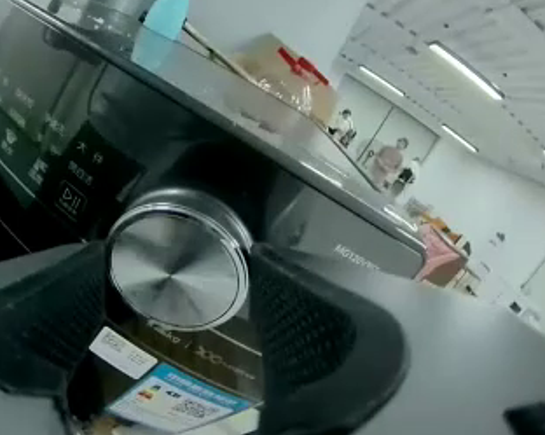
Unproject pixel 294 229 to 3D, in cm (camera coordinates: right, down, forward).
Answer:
(1.0, 0.5, 12.4)

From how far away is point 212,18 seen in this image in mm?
1237

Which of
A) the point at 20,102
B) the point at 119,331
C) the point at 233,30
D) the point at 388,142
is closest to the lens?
the point at 20,102

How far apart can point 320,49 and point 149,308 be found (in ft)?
6.268

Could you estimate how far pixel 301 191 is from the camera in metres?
0.118

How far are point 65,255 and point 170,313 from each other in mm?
55

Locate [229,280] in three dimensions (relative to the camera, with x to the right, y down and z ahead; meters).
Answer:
(-0.016, 0.025, 0.110)

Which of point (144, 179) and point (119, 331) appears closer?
point (144, 179)

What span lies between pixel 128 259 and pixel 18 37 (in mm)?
134

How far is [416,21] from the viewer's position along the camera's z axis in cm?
287.0

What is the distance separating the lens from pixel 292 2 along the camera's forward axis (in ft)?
4.140

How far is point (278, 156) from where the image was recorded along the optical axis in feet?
0.393

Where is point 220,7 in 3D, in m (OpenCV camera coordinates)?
(-0.227, -1.198, 1.208)

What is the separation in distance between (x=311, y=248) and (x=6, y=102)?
0.179m

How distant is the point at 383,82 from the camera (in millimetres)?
5595

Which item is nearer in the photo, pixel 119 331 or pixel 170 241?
pixel 170 241

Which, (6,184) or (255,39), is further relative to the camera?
(255,39)

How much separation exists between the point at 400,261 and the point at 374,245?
0.058 ft

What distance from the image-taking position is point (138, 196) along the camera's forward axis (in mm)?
109

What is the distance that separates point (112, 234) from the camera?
4.03 inches

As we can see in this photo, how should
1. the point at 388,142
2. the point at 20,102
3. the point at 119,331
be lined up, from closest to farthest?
the point at 20,102 < the point at 119,331 < the point at 388,142

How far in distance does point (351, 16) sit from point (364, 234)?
225.7 centimetres

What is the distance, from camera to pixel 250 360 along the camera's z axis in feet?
0.509
